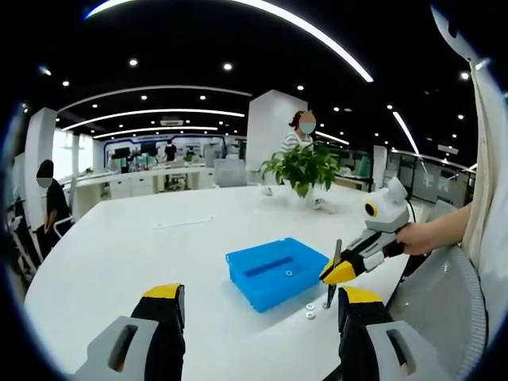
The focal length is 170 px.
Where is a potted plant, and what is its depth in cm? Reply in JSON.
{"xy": [304, 167], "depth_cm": 70.7}
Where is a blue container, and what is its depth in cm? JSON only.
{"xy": [272, 271], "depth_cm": 33.4}
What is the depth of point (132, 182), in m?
1.916
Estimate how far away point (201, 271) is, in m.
0.320
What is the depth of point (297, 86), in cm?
273.5
